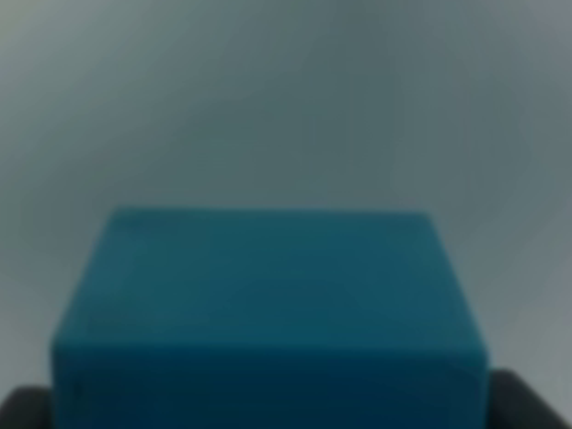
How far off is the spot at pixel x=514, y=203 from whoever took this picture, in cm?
Approximately 22.3 cm.
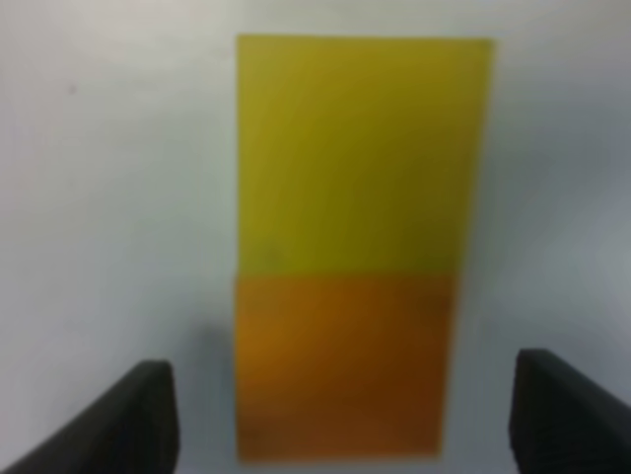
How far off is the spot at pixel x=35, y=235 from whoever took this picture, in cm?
Approximately 13.9 cm.
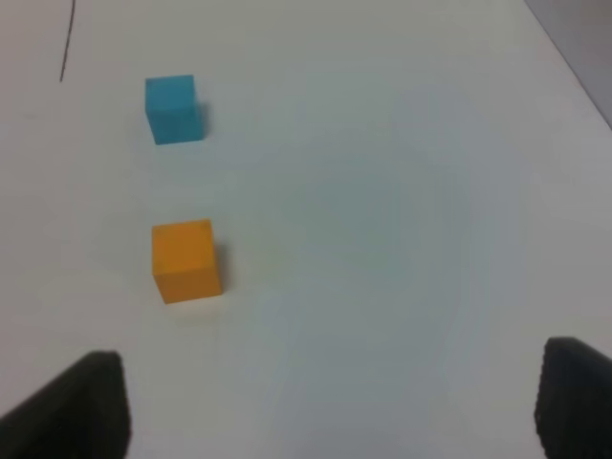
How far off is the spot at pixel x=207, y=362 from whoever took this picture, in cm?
Approximately 37.6 cm.
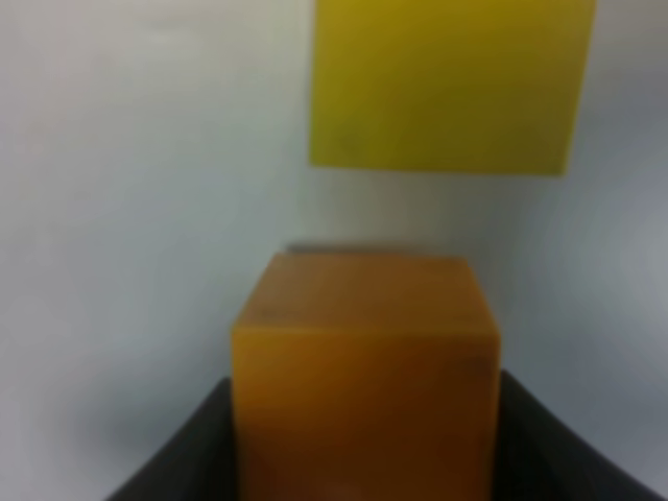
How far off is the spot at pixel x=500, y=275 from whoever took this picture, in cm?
Approximately 14.6 cm.
